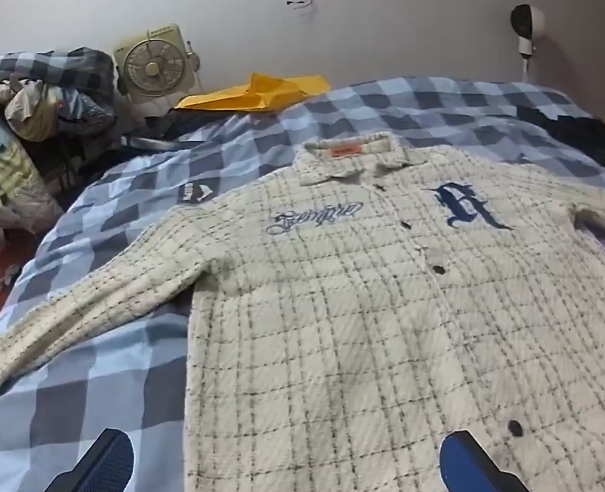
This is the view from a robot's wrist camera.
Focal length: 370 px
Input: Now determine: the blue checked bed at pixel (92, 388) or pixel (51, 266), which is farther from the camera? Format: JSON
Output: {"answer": "pixel (51, 266)"}
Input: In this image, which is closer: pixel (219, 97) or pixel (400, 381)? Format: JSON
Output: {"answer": "pixel (400, 381)"}
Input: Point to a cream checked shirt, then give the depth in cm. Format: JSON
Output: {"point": [342, 340], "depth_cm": 34}
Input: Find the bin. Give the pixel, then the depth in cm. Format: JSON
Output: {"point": null, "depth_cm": null}
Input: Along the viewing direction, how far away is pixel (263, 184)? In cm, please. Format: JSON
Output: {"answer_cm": 65}
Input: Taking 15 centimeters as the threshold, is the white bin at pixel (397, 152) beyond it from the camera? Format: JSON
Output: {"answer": null}
